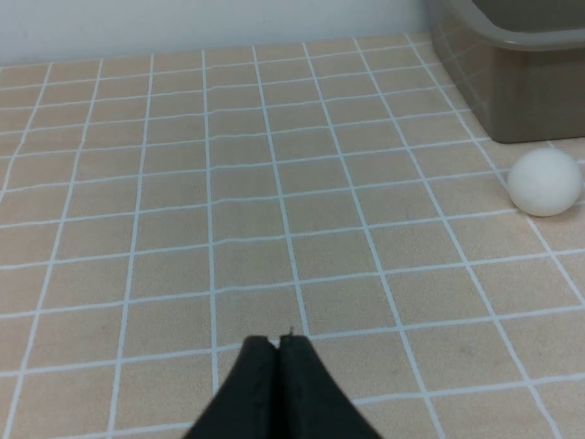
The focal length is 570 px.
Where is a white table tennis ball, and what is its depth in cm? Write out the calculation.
Location: (546, 174)
Opposite edges: (544, 147), (544, 216)
Size in pixels = 216 − 147 = 69 px
Physical size ≈ 4.0 cm
Distance = focal length × physical size ÷ size in pixels = 570 × 4.0 ÷ 69 = 33.0 cm
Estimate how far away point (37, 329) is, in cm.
30.6
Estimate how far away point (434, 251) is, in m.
0.331
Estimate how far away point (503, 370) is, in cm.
27.1
